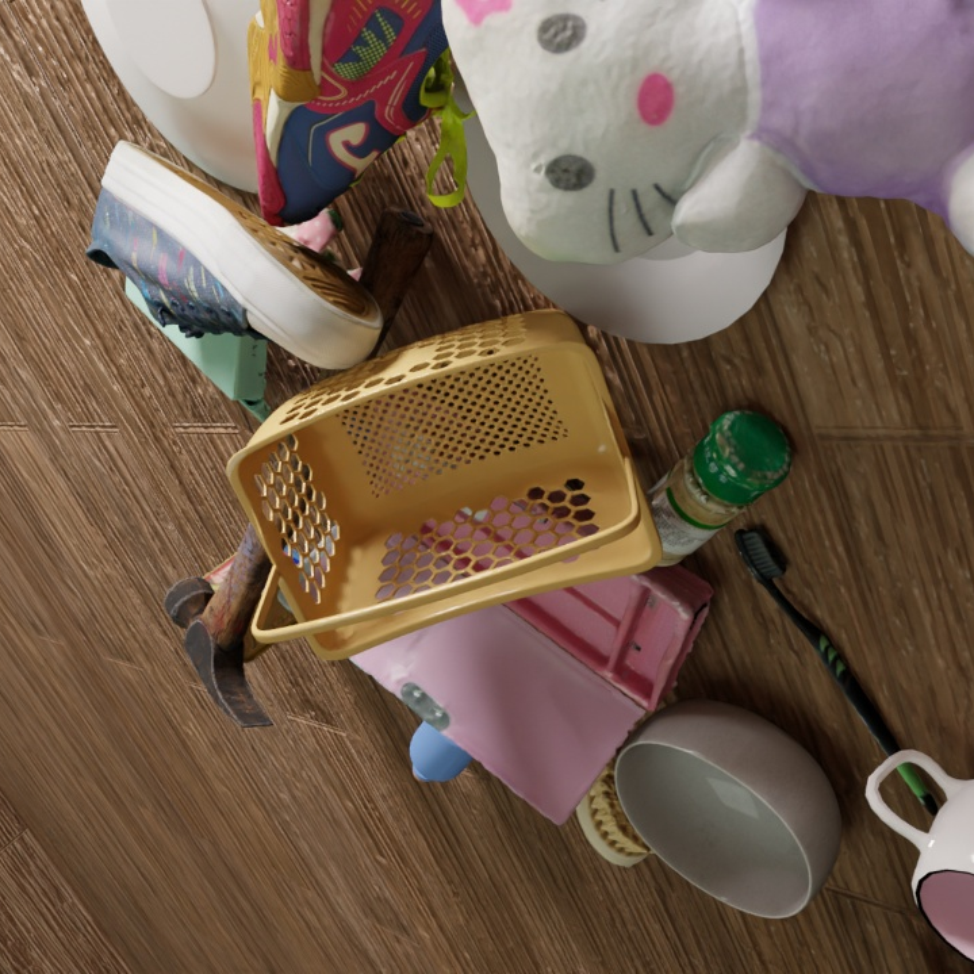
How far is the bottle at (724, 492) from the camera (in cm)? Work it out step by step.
Opposite edges: (656, 528), (782, 428)
Actual size parallel to the image plane ~ 8.0 cm
Apparent size = sqrt((782 - 656)**2 + (528 - 428)**2) = 161 px
Focal length ~ 1240 px
Distance = focal length * actual size / apparent size = 1240 * 8.0 / 161 = 61.6 cm
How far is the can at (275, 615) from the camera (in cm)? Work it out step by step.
Opposite edges: (230, 556), (276, 645)
Actual size parallel to the image plane ~ 7.9 cm
Apparent size = sqrt((276 - 230)**2 + (645 - 556)**2) = 100 px
Distance = focal length * actual size / apparent size = 1240 * 7.9 / 100 = 98.0 cm
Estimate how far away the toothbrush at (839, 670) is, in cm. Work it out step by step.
Opposite edges: (747, 527), (928, 813)
Actual size parallel to the image plane ~ 17.5 cm
Apparent size = sqrt((928 - 747)**2 + (813 - 527)**2) = 338 px
Distance = focal length * actual size / apparent size = 1240 * 17.5 / 338 = 64.2 cm
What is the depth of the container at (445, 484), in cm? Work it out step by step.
Opposite edges: (249, 629), (651, 510)
Actual size parallel to the image plane ~ 20.2 cm
Apparent size = sqrt((651 - 249)**2 + (629 - 510)**2) = 419 px
Distance = focal length * actual size / apparent size = 1240 * 20.2 / 419 = 59.8 cm
